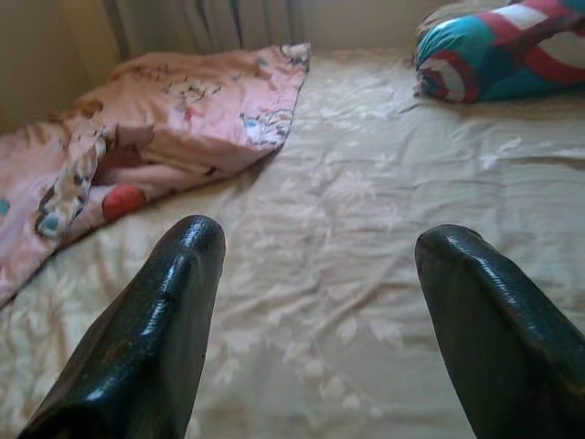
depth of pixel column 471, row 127 Approximately 75.7 centimeters.
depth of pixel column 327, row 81 Approximately 107.1 centimeters.
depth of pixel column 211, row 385 Approximately 35.0 centimeters.
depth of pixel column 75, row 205 Approximately 54.2 centimeters.
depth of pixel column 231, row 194 Approximately 62.7 centimeters.
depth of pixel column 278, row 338 Approximately 38.9 centimeters.
